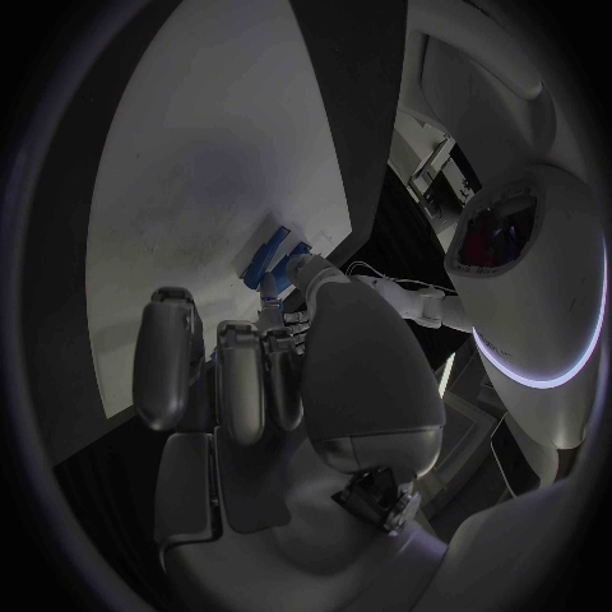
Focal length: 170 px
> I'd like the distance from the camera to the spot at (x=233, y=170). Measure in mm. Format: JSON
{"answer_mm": 76}
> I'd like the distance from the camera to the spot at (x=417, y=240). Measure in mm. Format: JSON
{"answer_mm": 1110}
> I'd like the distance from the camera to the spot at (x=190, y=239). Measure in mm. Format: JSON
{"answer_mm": 89}
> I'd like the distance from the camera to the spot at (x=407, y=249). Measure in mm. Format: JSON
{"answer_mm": 1149}
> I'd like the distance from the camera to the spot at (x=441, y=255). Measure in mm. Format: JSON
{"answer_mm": 1041}
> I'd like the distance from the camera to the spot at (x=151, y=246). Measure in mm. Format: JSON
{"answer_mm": 69}
